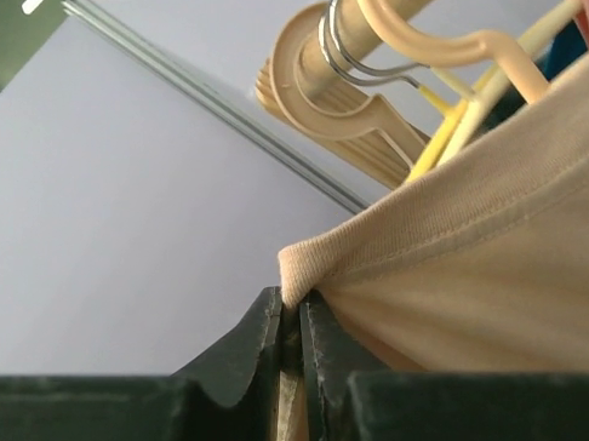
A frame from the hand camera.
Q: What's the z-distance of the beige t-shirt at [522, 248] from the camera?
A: 14.0 centimetres
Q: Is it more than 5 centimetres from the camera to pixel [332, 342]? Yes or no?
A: Yes
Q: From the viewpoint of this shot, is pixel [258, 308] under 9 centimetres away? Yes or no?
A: No
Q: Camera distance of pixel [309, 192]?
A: 94.9 centimetres
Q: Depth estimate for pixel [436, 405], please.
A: 3.3 centimetres
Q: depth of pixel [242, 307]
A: 87.2 centimetres
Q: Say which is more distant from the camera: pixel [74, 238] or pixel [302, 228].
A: Pixel [302, 228]
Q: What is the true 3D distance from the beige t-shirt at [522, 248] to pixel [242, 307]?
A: 76.5 centimetres
